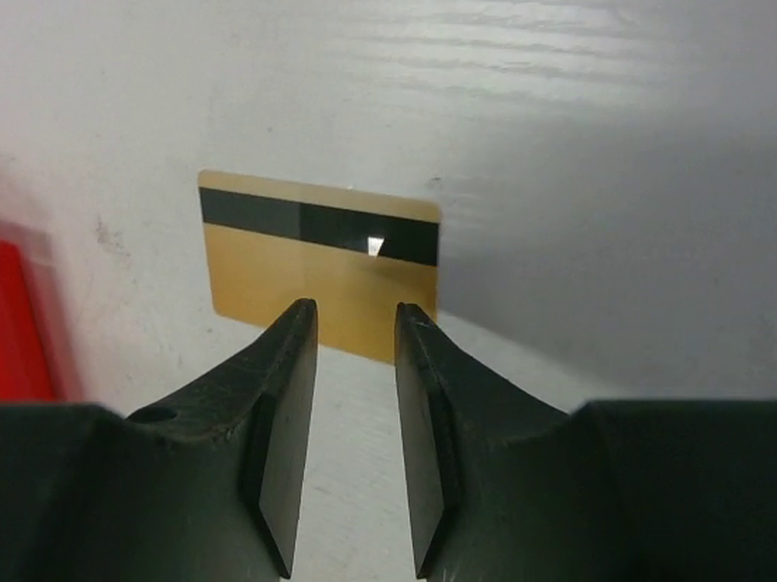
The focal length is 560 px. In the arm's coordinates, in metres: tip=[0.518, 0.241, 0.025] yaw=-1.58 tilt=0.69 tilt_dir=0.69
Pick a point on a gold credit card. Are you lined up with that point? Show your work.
Gold credit card: pixel (286, 242)
Going straight down, the gripper lands at: (380, 289)
Offset right in the picture ≈ -0.033 m
Offset up in the picture ≈ 0.009 m
Picture right, in the arm's axes = (cos(yaw), sin(yaw)) = (cos(-1.58), sin(-1.58)) = (-0.009, -1.000)
Picture up, in the arm's axes = (-sin(yaw), cos(yaw)) = (1.000, -0.009)
Move = offset right × picture right + offset up × picture up = -0.033 × (-0.009, -1.000) + 0.009 × (1.000, -0.009) = (0.009, 0.033) m
New position = tip + move = (0.518, 0.241) + (0.009, 0.033) = (0.527, 0.274) m
Length of the move = √(0.009² + 0.033²) = 0.034 m
Lined up (within 0.02 m)? 0.034 ≥ 0.02, so no
